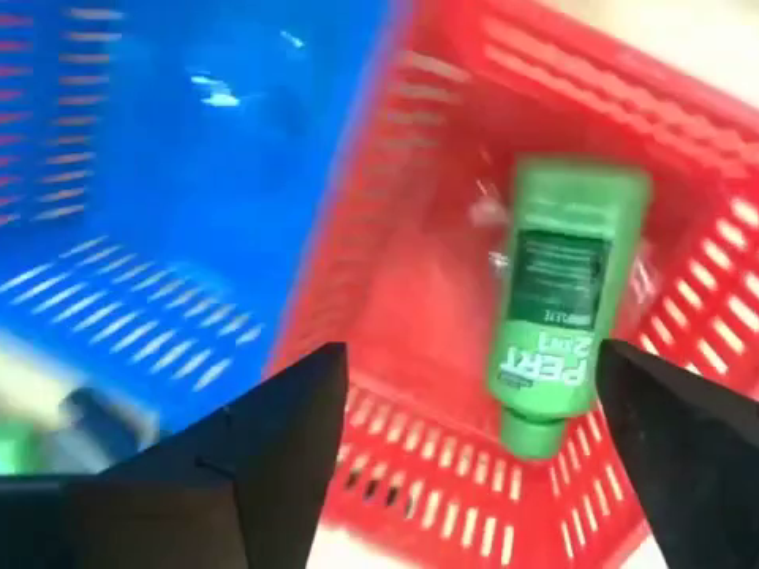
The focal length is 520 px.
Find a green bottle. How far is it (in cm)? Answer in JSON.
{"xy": [581, 199], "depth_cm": 14.1}
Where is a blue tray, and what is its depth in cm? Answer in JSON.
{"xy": [141, 116], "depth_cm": 18.2}
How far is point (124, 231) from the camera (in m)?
0.194
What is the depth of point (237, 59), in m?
0.169
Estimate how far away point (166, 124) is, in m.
0.182
